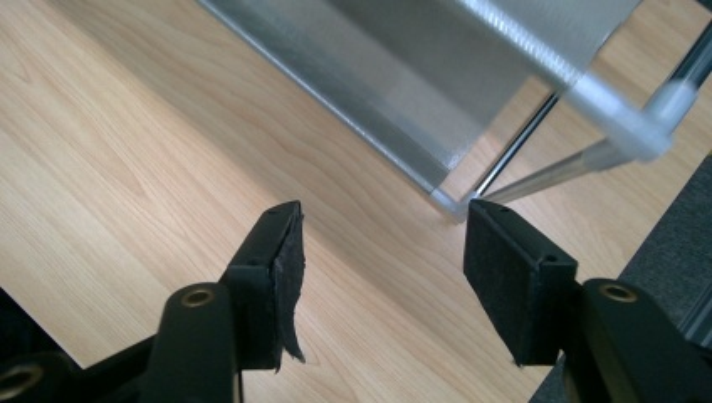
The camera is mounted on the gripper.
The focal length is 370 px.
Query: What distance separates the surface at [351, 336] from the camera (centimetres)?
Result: Approximately 28.4 cm
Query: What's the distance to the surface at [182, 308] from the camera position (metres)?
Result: Approximately 0.064 m
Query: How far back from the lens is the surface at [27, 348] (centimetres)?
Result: Approximately 35.5 cm
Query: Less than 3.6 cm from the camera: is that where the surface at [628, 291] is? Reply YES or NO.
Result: NO
